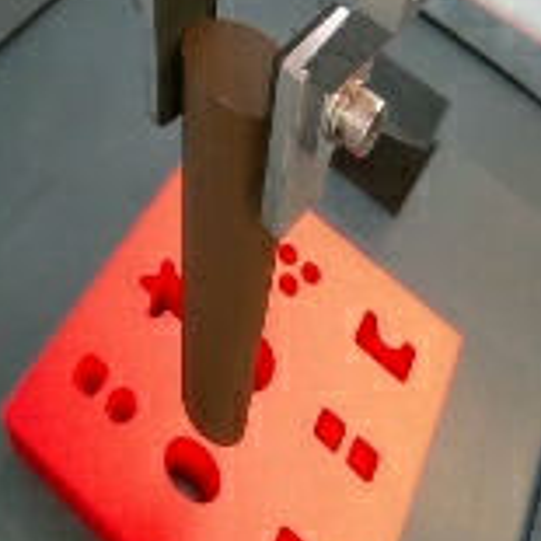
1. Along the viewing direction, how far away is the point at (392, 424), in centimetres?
38 centimetres
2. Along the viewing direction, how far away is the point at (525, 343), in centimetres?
50 centimetres
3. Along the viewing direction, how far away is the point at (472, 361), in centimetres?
48 centimetres
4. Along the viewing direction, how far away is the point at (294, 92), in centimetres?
11 centimetres
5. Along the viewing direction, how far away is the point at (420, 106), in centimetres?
56 centimetres
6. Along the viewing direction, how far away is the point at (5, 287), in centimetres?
39 centimetres
